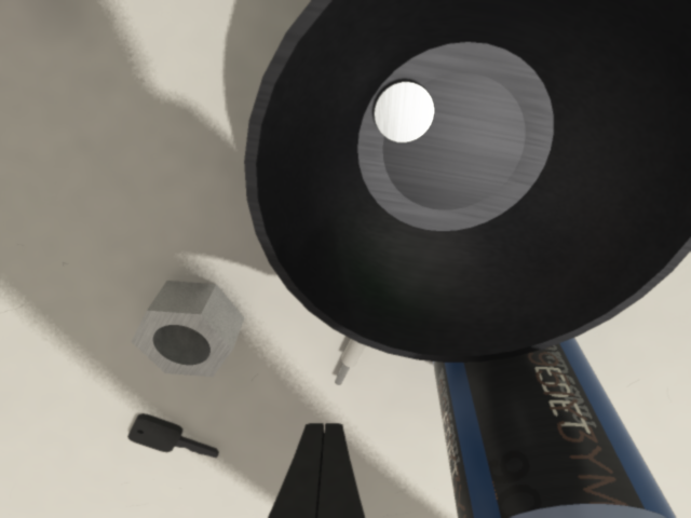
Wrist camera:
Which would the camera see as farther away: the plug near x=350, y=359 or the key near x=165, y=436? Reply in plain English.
As for the plug near x=350, y=359 and the key near x=165, y=436, the farther away is the key.
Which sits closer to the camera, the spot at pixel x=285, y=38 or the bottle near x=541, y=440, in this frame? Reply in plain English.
Between the spot at pixel x=285, y=38 and the bottle near x=541, y=440, the one that comes first in depth is the spot at pixel x=285, y=38.
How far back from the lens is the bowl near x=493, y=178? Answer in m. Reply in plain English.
The bowl near x=493, y=178 appears at a camera distance of 0.146 m.
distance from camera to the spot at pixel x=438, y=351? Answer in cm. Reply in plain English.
The depth of the spot at pixel x=438, y=351 is 14.0 cm.
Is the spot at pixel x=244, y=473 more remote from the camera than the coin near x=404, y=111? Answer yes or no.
yes
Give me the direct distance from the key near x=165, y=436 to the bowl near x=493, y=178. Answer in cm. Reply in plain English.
The bowl near x=493, y=178 lies at a distance from the key near x=165, y=436 of about 23.4 cm.
